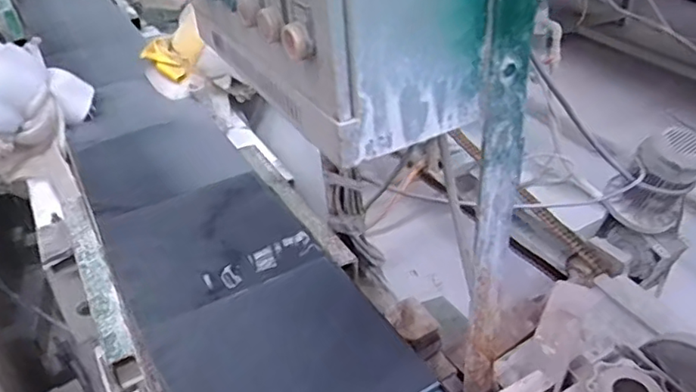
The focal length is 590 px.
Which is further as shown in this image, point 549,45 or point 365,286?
point 549,45

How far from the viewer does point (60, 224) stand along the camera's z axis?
1146 millimetres

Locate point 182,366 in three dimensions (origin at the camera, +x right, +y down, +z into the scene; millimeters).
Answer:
(-216, 223, 776)

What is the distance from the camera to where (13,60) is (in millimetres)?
1305

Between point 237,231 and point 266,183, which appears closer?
point 237,231

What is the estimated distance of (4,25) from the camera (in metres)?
2.10

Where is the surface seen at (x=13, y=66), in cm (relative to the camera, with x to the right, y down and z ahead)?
(-72.4, -27.9, 130.4)

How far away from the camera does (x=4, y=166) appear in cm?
137.4

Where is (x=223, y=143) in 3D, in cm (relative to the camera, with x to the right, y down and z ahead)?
(-26.9, -11.4, 128.4)

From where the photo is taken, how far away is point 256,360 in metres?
0.78

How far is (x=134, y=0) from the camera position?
238.6cm

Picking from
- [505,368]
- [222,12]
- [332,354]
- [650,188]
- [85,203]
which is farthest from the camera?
[650,188]

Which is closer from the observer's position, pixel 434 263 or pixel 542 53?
pixel 434 263

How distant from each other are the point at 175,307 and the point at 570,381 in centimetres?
68.3

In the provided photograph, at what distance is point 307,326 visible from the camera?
82.8 centimetres

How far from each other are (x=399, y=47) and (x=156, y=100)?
3.680ft

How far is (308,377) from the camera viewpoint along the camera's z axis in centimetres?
76.5

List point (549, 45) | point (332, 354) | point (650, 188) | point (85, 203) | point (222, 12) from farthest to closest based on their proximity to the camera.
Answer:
1. point (549, 45)
2. point (650, 188)
3. point (85, 203)
4. point (332, 354)
5. point (222, 12)

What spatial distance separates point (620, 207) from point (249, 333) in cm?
124.8

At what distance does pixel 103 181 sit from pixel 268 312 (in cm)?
55.6

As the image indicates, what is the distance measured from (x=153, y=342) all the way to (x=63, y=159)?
64.6 cm

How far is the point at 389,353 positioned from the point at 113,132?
88.4 centimetres

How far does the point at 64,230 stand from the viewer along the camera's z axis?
1.11 metres
